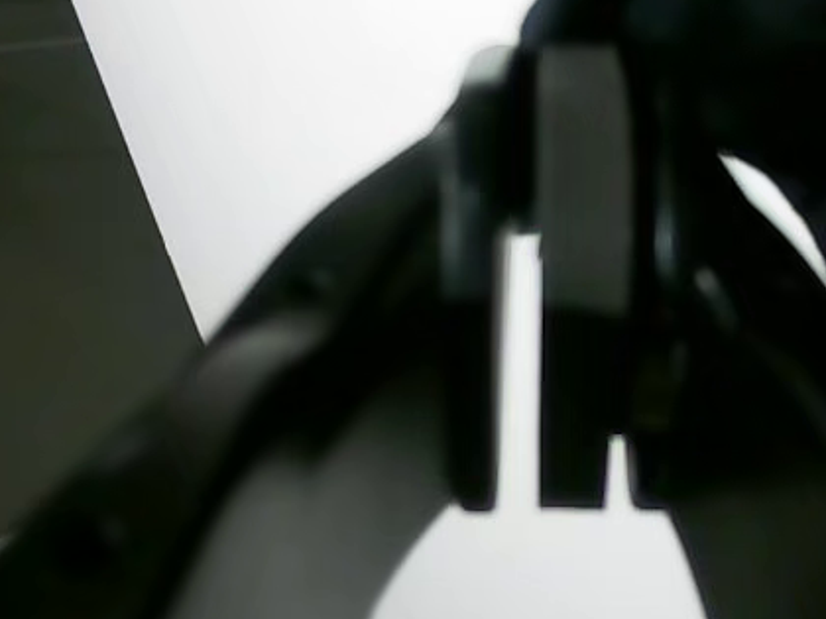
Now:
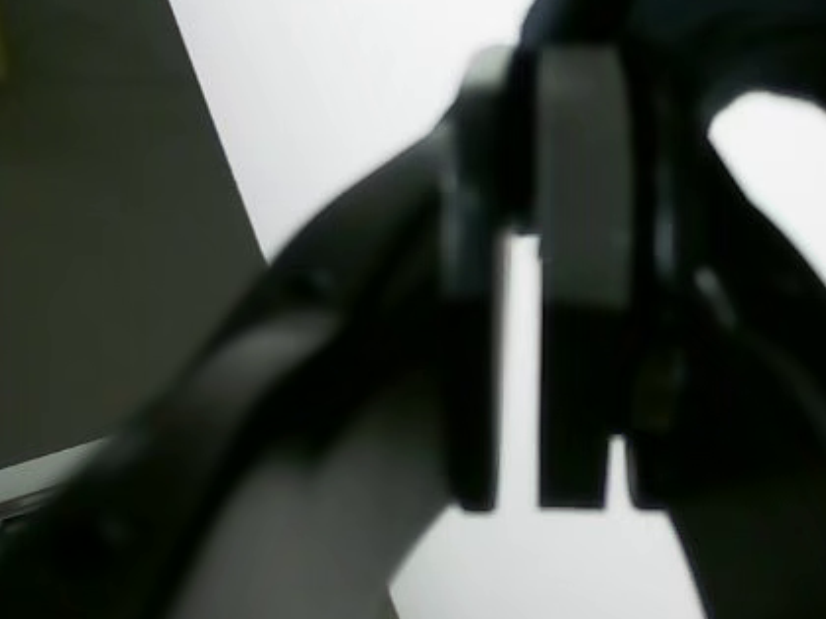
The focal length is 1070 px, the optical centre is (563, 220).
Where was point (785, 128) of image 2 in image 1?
hidden
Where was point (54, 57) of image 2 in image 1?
out of view
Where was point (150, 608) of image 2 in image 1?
on the gripper
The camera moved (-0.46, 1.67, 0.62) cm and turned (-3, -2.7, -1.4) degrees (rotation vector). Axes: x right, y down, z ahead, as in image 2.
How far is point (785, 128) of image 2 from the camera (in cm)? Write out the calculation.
Match in image 1: hidden, so can't triangulate
Depth ≈ 22.7 cm
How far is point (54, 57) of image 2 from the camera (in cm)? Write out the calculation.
Match in image 1: out of view, so can't triangulate
Depth ≈ 195.2 cm
